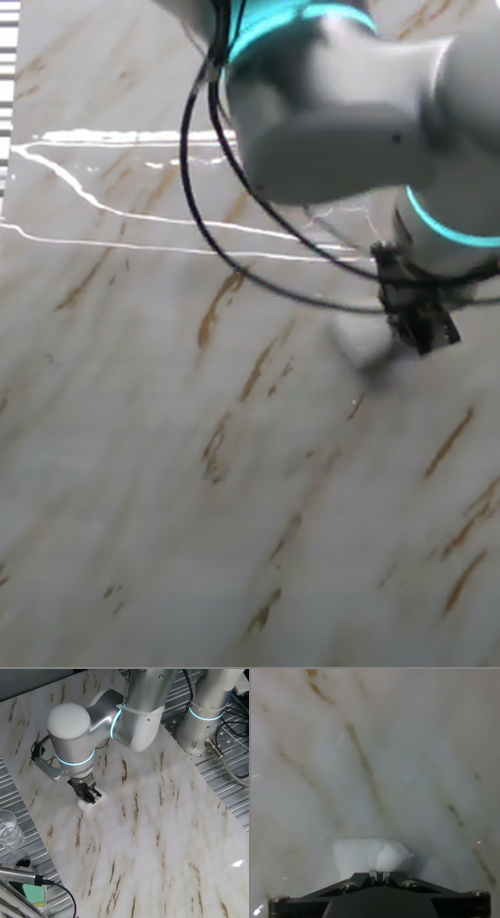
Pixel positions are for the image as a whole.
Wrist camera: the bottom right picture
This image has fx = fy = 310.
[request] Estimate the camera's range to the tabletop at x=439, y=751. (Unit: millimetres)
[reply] I'd say 264 millimetres.
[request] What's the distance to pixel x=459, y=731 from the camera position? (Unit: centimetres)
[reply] Looks like 26.2 centimetres.
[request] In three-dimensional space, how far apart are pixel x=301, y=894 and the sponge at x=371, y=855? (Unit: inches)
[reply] Straight line: 3.2 inches.
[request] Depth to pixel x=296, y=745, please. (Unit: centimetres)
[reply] The camera is 27.3 centimetres from pixel x=296, y=745.
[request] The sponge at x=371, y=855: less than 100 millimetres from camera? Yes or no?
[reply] No.
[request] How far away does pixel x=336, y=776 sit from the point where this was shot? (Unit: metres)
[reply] 0.272 metres or so.
